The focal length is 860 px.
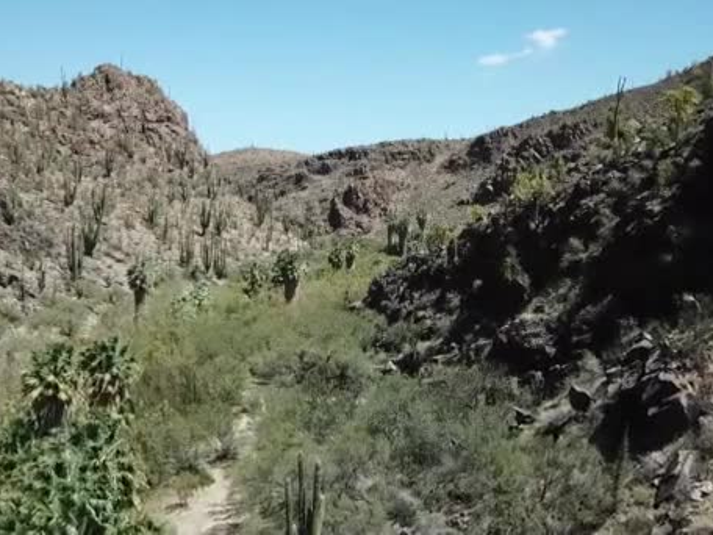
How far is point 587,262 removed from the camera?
18.7 meters

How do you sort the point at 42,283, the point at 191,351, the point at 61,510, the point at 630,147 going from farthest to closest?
the point at 42,283
the point at 191,351
the point at 630,147
the point at 61,510

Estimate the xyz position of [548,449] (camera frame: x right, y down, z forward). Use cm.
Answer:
(301, 287, 1368)

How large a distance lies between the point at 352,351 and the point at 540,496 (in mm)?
11890

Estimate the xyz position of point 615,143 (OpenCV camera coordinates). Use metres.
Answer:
(6.76, -3.25, 22.80)

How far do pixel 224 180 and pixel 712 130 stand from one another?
51.1 metres

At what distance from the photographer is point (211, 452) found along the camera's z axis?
18.1 meters

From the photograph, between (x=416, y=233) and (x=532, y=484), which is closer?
(x=532, y=484)

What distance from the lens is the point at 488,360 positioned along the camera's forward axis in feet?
60.9

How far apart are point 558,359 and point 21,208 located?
30.1 m

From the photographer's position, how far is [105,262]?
41554 millimetres

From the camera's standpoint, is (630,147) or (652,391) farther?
(630,147)

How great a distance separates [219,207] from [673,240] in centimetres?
4360

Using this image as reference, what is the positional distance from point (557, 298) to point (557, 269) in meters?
1.08

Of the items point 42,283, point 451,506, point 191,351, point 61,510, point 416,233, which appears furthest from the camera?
point 416,233

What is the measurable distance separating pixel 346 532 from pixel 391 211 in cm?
6654

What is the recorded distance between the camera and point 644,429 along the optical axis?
12861 millimetres

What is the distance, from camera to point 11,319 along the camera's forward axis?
3121 centimetres

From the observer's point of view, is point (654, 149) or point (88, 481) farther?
point (654, 149)

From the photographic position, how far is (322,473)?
1484cm

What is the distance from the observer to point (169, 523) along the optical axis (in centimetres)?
1474

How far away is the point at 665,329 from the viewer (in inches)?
586

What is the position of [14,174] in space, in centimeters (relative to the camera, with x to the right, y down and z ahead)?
(-1726, -470, 4281)
